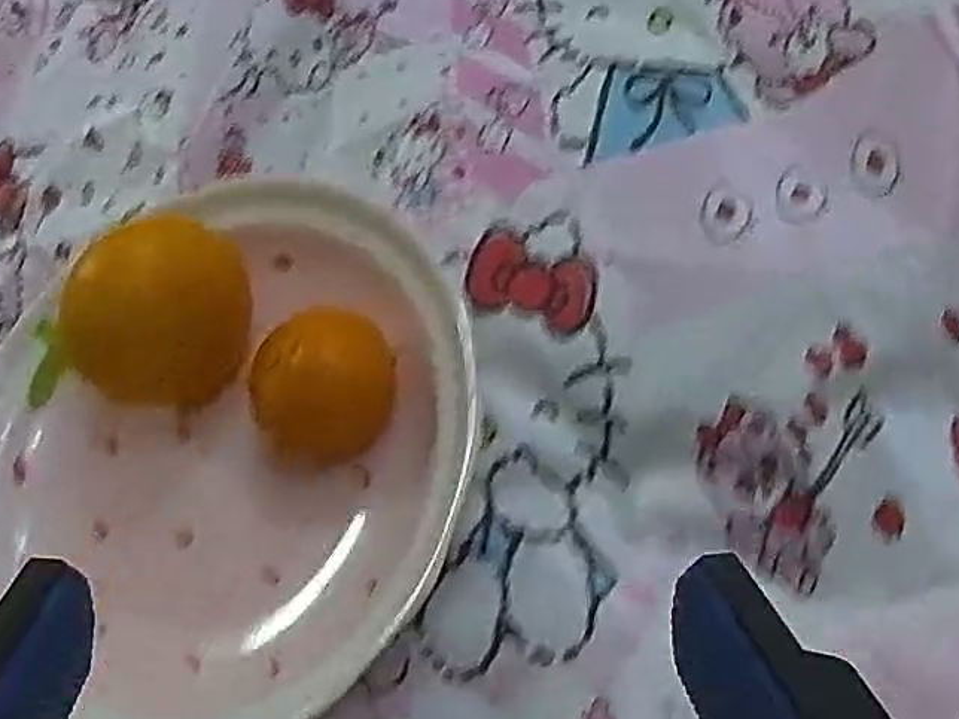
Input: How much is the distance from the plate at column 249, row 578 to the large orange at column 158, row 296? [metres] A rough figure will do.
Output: around 0.09 metres
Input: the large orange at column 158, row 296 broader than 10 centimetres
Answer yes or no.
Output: no
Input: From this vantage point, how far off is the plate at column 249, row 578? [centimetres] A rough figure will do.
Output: around 27 centimetres
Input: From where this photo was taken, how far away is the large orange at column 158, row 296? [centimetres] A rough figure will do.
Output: around 28 centimetres
